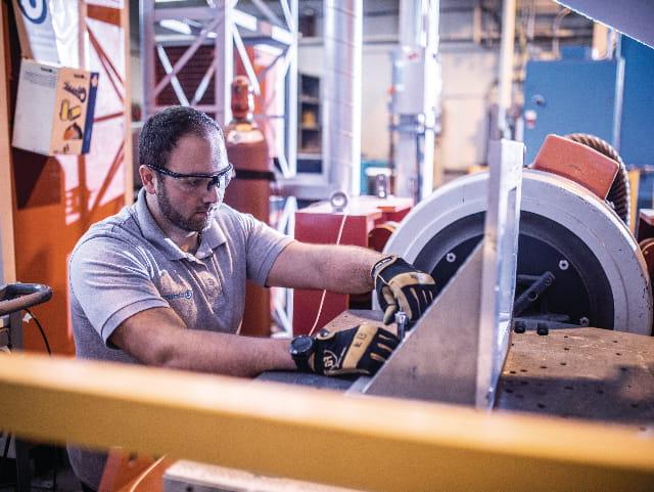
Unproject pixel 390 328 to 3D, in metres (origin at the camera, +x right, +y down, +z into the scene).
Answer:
(0.18, 0.23, 1.70)

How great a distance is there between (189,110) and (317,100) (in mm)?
10182

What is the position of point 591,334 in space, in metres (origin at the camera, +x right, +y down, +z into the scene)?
(0.71, 0.24, 1.64)

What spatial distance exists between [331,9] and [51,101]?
188 cm

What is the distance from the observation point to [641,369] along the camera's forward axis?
4.51ft

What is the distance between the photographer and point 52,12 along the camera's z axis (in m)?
3.00

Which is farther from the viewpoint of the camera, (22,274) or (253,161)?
(253,161)

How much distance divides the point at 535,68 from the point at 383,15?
8.03 meters

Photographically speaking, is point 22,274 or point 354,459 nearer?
point 354,459

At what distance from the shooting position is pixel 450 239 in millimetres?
1880

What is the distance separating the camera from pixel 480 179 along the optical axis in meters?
1.82

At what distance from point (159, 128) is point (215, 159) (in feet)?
0.60

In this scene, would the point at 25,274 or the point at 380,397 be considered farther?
the point at 25,274

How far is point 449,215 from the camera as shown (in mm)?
1848

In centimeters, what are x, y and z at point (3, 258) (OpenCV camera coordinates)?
(-147, 6, 277)

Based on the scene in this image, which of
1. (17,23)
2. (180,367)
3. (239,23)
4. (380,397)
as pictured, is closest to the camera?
(380,397)

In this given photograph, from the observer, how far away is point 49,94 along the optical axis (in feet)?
9.33

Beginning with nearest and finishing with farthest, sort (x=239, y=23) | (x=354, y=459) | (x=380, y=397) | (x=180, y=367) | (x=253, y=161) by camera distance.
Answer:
(x=354, y=459) → (x=380, y=397) → (x=180, y=367) → (x=253, y=161) → (x=239, y=23)

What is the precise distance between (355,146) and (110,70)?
5.17ft

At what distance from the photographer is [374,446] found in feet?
1.73

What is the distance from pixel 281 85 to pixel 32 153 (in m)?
4.07

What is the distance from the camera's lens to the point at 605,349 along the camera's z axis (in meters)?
1.52

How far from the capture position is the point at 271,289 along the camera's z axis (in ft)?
16.2
